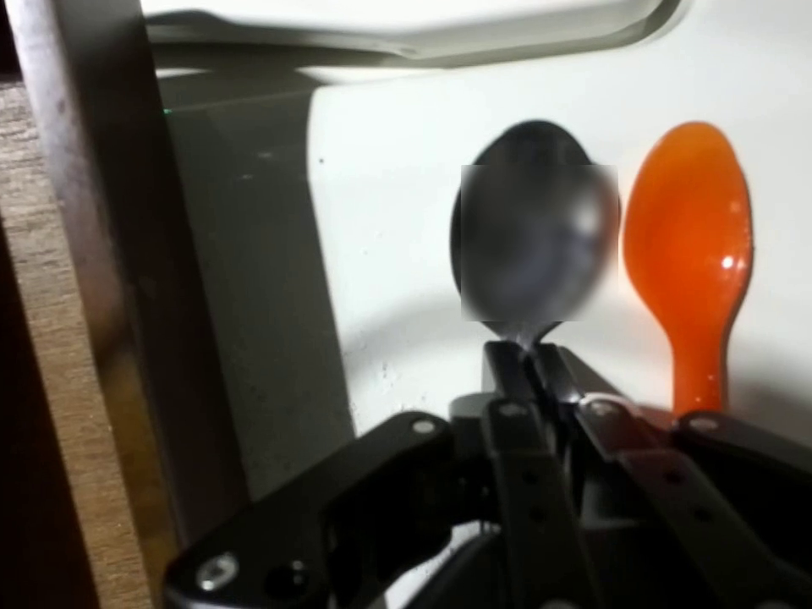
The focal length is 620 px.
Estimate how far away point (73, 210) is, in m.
0.12
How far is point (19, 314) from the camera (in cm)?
15.9
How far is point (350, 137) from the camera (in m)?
0.17
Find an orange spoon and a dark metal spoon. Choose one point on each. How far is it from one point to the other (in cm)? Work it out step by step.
Orange spoon: at (689, 210), depth ≈ 16.5 cm
Dark metal spoon: at (534, 222), depth ≈ 14.9 cm
Gap across the image ≈ 4.4 cm
Depth gap = 16.5 - 14.9 = 1.6 cm
Distance = √(gap across the image² + depth gap²) = √(4.4² + 1.6²) = 4.7 cm
